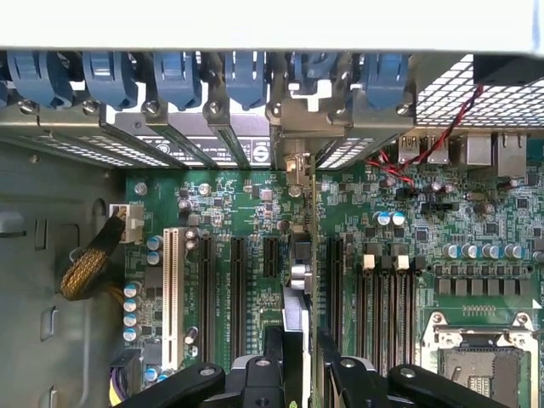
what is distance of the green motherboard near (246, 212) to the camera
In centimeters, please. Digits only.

21.8

